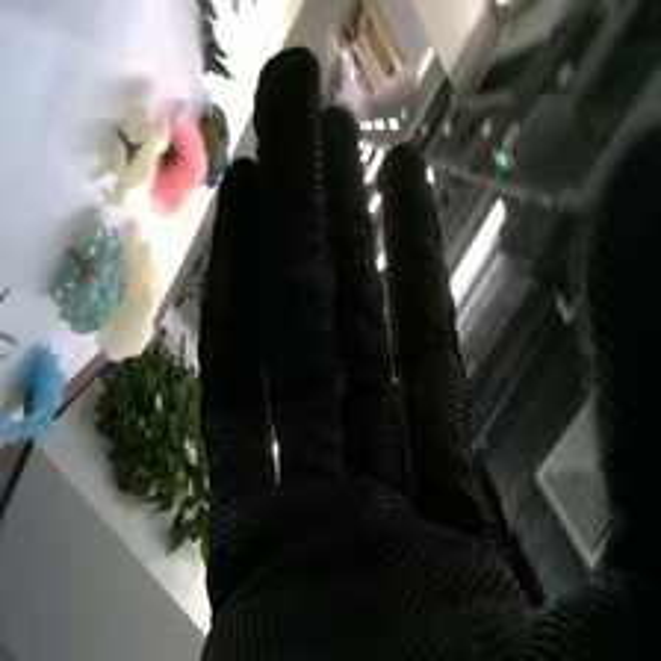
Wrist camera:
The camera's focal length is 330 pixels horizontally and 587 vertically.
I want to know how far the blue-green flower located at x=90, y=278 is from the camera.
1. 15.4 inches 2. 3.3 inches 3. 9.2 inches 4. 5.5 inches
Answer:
3. 9.2 inches
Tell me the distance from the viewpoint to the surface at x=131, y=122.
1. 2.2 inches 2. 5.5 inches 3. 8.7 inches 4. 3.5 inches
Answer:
3. 8.7 inches
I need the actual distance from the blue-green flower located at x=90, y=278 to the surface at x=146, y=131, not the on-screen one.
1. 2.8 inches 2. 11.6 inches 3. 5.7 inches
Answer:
1. 2.8 inches
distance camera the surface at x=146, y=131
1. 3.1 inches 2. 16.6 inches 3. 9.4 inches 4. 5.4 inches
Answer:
3. 9.4 inches
